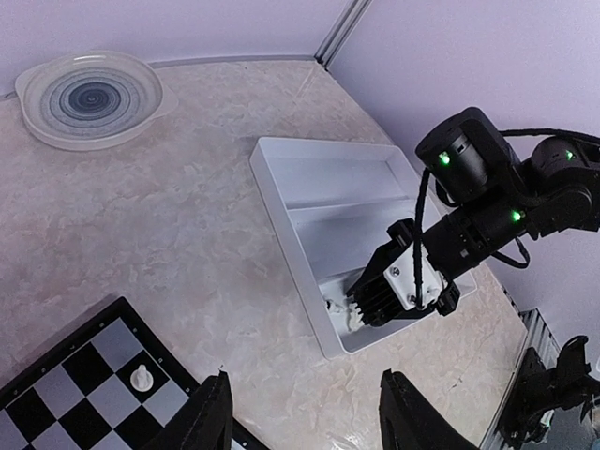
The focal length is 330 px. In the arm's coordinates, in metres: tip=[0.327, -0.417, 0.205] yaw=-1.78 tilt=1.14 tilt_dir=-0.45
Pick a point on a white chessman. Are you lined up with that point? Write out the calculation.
White chessman: at (142, 380)
Where the gripper would land if it went straight down: (198, 412)
Gap right in the image ≈ -0.049 m
Gap up in the image ≈ 0.018 m
Image right, in the arm's axes = (cos(yaw), sin(yaw)) = (cos(-1.78), sin(-1.78)) = (-0.208, -0.978)
Image up, in the arm's axes = (-sin(yaw), cos(yaw)) = (0.978, -0.208)
Move = gap right * image right + gap up * image up = -0.049 * (-0.208, -0.978) + 0.018 * (0.978, -0.208) = (0.028, 0.044) m
New position = tip + move = (0.327, -0.417) + (0.028, 0.044) = (0.355, -0.373) m
Length of the move = sqrt(0.028^2 + 0.044^2) = 0.052 m
Lined up (within 0.02 m)? 0.052 >= 0.02, so no
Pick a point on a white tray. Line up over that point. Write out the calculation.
White tray: at (334, 196)
Where the gripper would land if it went straight down: (198, 412)
Gap right in the image ≈ 0.145 m
Gap up in the image ≈ 0.278 m
Image right, in the arm's axes = (cos(yaw), sin(yaw)) = (cos(-1.78), sin(-1.78)) = (-0.208, -0.978)
Image up, in the arm's axes = (-sin(yaw), cos(yaw)) = (0.978, -0.208)
Move = gap right * image right + gap up * image up = 0.145 * (-0.208, -0.978) + 0.278 * (0.978, -0.208) = (0.242, -0.200) m
New position = tip + move = (0.327, -0.417) + (0.242, -0.200) = (0.569, -0.617) m
Length of the move = sqrt(0.242^2 + (-0.200)^2) = 0.314 m
Lined up before the move (within 0.02 m)? 0.314 >= 0.02, so no
